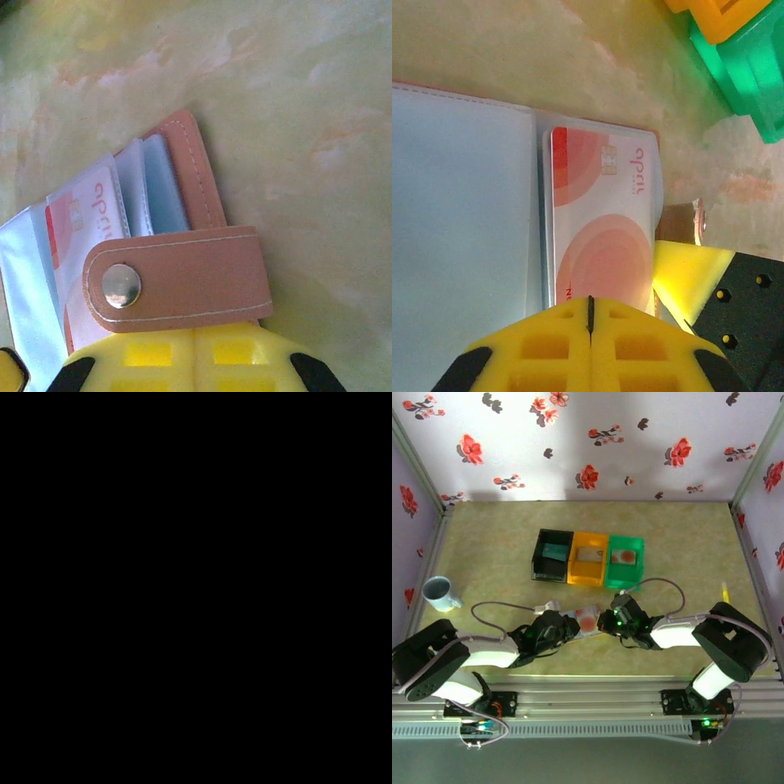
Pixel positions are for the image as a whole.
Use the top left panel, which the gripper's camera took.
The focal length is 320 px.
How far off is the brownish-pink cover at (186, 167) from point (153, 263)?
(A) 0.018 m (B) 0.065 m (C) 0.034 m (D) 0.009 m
(C)

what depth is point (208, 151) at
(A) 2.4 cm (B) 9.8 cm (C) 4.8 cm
(B)

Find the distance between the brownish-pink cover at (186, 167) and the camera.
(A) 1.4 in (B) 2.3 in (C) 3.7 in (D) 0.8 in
(C)

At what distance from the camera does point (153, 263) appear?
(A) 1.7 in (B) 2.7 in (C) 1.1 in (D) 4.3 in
(B)

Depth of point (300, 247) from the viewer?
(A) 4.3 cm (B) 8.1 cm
(B)

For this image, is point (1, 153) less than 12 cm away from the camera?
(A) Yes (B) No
(B)

